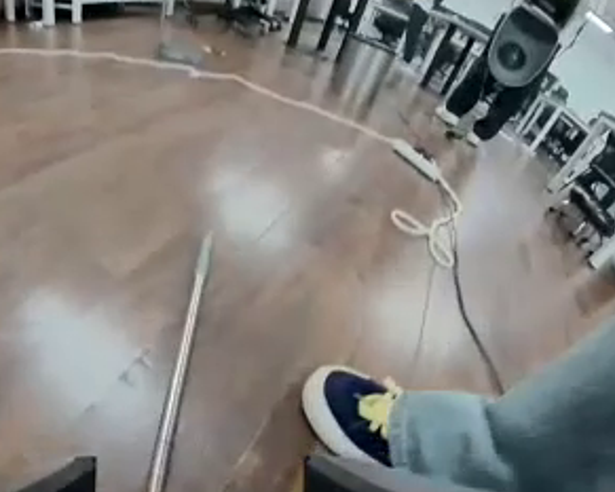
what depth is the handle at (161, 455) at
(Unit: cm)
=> 24.3 cm
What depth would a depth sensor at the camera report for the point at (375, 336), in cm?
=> 48.9 cm
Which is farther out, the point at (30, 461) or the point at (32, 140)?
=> the point at (32, 140)
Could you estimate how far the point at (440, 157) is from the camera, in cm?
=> 138.8 cm
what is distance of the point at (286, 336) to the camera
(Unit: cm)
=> 42.0 cm
